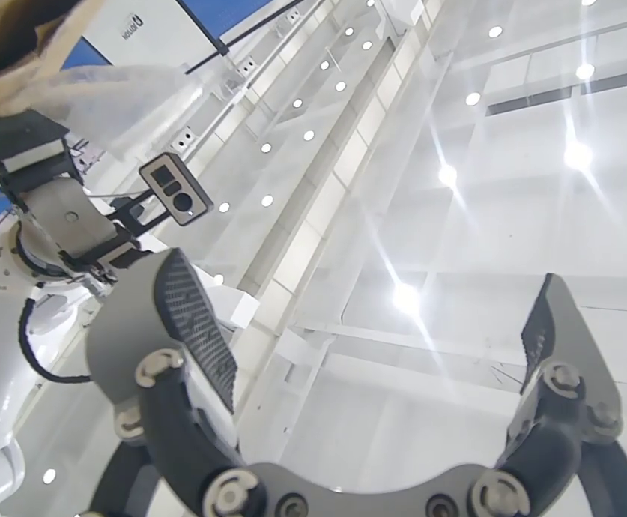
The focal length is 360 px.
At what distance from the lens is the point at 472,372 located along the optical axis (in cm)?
389.0

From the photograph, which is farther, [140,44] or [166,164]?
[140,44]

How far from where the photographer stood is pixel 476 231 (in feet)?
15.077

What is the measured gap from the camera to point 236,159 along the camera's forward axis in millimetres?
6685

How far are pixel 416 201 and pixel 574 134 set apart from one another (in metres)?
2.287

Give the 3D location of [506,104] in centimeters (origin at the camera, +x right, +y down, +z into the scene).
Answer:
(288.0, -233.2, 499.7)

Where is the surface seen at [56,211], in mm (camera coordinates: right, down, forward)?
(-188, -34, 283)

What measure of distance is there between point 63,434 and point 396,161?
6497 millimetres

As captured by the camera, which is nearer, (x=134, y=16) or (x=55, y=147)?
(x=55, y=147)

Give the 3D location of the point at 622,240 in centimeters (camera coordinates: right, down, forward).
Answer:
(340.1, -19.5, 345.3)

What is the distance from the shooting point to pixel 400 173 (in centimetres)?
567.9

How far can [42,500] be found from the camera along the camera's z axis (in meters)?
5.131

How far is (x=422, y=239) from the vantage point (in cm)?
504.7

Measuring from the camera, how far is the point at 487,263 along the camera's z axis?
4.339 meters

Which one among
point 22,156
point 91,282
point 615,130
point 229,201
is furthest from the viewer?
point 229,201

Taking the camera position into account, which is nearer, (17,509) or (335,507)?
(335,507)

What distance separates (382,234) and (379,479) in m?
3.312

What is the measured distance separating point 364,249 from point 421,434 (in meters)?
2.741

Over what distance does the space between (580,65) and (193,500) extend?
630.0 centimetres

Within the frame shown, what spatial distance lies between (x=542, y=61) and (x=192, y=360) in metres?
6.505

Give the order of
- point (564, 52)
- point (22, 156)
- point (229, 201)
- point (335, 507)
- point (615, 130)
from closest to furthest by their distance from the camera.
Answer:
point (335, 507)
point (22, 156)
point (615, 130)
point (564, 52)
point (229, 201)

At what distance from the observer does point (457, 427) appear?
3617 mm

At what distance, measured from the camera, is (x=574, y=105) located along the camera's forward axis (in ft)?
14.150
